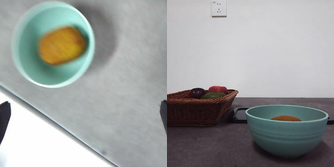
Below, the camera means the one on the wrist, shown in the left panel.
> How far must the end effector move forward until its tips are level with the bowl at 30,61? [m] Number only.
0.183
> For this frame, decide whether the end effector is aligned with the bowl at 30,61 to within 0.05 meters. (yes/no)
No
